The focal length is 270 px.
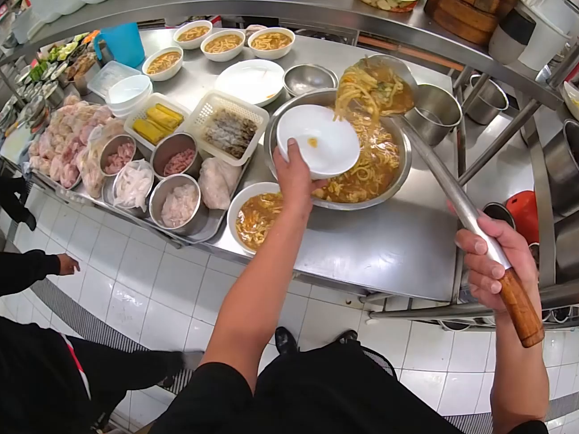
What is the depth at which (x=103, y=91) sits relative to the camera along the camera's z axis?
0.875 meters

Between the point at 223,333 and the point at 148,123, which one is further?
the point at 148,123

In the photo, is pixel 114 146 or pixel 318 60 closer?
pixel 114 146

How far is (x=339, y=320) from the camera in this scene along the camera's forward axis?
139.6 centimetres

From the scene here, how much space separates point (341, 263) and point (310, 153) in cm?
27.1

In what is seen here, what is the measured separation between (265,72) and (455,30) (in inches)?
27.31

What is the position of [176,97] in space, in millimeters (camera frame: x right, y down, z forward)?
(-423, -421, 865)

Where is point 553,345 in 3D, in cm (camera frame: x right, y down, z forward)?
(196.2, 104.7, 116.9)

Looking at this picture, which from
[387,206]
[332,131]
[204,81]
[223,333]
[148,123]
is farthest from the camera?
[204,81]

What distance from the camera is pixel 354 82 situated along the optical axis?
0.407 metres

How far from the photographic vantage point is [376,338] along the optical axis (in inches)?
52.54

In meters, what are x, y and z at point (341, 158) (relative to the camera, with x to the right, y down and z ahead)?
(0.106, -0.120, 0.543)

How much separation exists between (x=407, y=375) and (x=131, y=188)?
5.044 feet

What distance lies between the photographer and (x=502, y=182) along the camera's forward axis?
0.717 meters

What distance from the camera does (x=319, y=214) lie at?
27.09 inches

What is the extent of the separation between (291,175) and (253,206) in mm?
227

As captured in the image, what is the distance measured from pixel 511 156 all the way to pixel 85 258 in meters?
2.532

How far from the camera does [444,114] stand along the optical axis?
0.727 m

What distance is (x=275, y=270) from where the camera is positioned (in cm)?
40.6

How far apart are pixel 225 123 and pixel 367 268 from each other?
555 mm

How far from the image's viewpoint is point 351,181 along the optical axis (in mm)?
639

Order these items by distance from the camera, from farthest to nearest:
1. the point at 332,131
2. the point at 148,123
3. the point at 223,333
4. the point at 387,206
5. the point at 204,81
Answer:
the point at 204,81
the point at 148,123
the point at 387,206
the point at 332,131
the point at 223,333

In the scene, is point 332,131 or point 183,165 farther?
point 183,165
